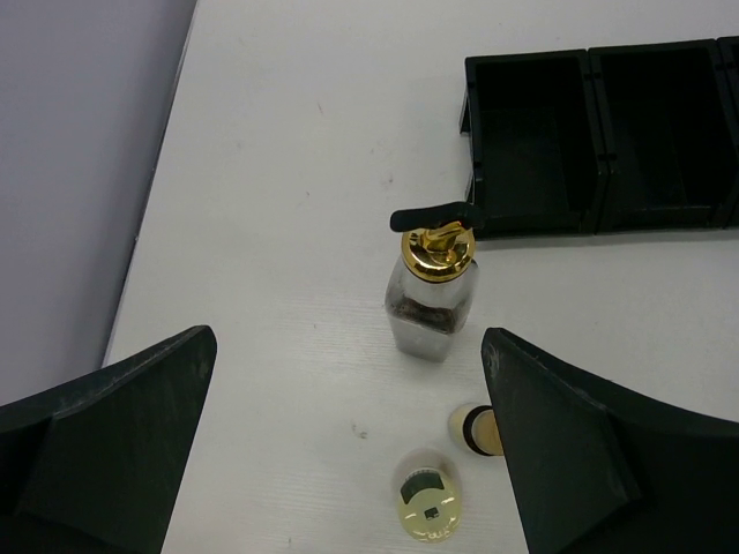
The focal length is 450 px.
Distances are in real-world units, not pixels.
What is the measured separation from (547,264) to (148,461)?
0.440 metres

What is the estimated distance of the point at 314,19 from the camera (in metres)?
0.594

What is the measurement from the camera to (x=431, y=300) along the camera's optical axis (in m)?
0.247

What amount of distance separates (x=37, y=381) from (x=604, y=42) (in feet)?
2.428

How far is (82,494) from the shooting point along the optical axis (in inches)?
3.20

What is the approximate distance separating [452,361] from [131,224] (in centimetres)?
42.1

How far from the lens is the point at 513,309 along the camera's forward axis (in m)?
0.458

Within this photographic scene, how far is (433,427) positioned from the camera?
0.434m

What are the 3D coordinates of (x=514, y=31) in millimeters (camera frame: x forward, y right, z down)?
(557, 186, -314)

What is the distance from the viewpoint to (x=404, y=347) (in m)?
0.436

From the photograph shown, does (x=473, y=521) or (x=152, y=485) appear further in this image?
(x=473, y=521)

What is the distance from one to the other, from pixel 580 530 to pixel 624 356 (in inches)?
16.16

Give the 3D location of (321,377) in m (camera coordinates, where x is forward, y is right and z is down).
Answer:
(0.458, -0.044, 0.095)

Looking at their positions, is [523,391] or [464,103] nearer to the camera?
[523,391]

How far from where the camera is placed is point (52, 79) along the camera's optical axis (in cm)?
43.5

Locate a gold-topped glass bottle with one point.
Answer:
(433, 302)

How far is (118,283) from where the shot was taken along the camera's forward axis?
1.795 feet

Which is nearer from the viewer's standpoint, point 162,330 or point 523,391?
point 523,391
